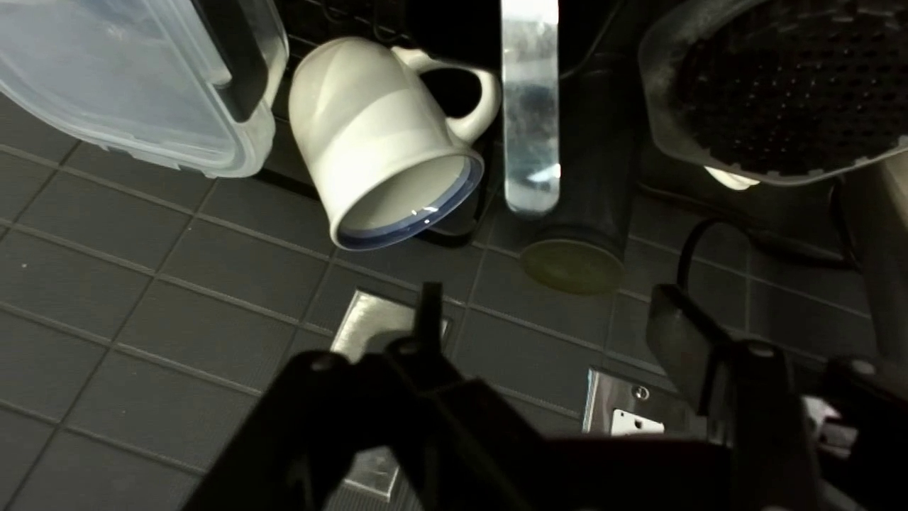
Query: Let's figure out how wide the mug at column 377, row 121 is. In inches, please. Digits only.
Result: 4.2
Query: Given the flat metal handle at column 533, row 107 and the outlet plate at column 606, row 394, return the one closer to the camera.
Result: flat metal handle
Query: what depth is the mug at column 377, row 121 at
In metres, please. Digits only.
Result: 0.253
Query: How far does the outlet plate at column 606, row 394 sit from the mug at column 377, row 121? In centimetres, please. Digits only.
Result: 22.7
